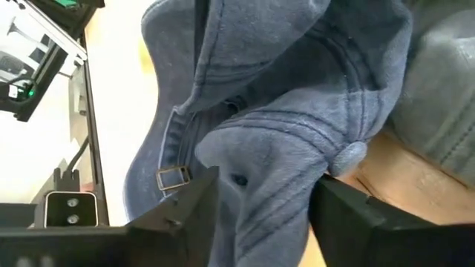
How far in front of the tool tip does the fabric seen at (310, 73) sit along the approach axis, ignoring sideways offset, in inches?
about 0.4 inches
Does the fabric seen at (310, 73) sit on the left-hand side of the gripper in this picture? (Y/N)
N
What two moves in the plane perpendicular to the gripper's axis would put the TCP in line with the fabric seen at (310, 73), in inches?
0.7 inches to the right, then 1.7 inches up
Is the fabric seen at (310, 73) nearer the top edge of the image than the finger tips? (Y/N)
Y
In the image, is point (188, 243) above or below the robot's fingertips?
below
